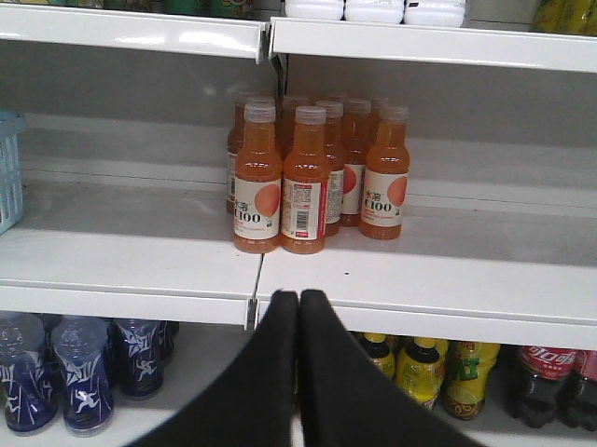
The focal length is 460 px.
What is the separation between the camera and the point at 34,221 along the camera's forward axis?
0.680m

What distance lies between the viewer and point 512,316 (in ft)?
1.740

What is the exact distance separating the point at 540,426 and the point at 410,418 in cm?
84.5

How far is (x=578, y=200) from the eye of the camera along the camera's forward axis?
83.0cm

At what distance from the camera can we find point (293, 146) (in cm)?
61.2

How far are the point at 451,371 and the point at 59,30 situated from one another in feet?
2.307

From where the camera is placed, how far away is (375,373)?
0.079m

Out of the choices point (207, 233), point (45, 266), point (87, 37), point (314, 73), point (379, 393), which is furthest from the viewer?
point (314, 73)

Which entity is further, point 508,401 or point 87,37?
point 508,401

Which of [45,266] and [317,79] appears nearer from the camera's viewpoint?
[45,266]

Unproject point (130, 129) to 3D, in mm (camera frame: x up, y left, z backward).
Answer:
(139, 291, -813)

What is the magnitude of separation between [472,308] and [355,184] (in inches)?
10.00

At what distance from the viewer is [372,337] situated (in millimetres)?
643

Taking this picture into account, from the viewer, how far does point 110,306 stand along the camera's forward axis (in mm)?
529

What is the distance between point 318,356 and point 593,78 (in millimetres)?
857

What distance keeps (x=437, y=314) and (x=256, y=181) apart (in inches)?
10.62

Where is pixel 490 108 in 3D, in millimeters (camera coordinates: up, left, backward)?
(169, -325, -782)

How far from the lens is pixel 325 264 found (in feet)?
2.013

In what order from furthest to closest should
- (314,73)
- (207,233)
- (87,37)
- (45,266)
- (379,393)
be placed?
(314,73)
(207,233)
(45,266)
(87,37)
(379,393)

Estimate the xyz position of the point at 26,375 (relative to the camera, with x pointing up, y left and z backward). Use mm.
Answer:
(-235, 379, -654)

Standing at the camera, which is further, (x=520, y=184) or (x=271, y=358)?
(x=520, y=184)

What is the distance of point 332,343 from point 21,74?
875mm

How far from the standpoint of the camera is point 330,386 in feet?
0.244
